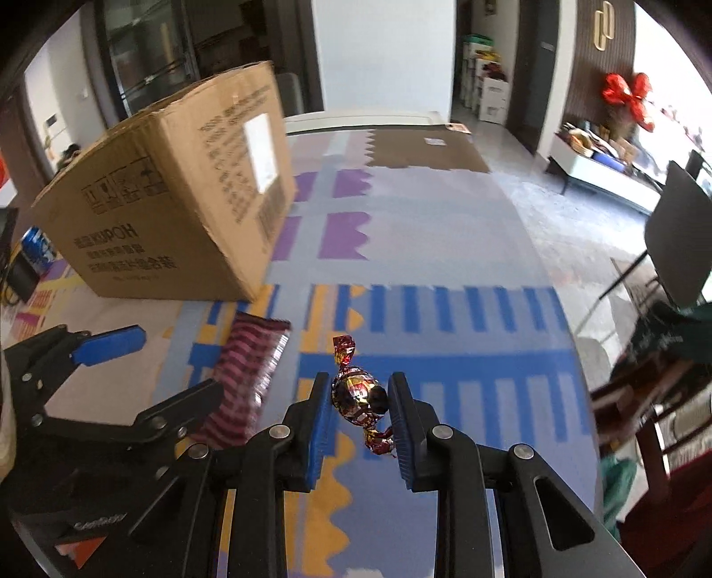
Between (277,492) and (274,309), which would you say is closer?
(277,492)

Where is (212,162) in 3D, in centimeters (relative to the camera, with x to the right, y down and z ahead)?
(-7.8, -7.6, 11.5)

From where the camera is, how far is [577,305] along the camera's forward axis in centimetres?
101.6

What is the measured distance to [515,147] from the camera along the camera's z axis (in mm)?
2029

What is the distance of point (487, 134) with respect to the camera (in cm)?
220.9

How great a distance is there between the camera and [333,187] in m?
0.27

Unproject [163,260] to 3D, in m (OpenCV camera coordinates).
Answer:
(-0.134, -0.031, 0.150)

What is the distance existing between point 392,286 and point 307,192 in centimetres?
15.5

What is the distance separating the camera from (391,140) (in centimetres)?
35.3

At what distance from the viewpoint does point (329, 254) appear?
0.22m

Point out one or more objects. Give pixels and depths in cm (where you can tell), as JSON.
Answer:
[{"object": "blue can", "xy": [38, 249]}, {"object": "table", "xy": [401, 249], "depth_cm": 21.5}, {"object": "packet", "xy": [249, 378], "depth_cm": 15.2}]

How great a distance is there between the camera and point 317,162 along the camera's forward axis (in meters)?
0.32

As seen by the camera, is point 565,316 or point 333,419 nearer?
point 333,419

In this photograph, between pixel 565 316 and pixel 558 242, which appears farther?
pixel 558 242

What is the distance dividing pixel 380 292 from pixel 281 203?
118mm

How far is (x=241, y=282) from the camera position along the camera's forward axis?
6.77 inches

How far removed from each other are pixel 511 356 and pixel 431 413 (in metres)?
0.10

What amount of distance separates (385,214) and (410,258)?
61 millimetres
